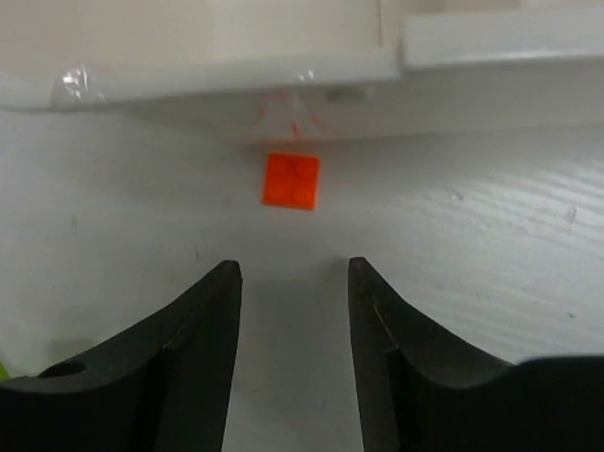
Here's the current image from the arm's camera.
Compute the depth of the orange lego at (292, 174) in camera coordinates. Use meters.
0.159 meters.
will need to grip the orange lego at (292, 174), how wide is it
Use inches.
0.6 inches.
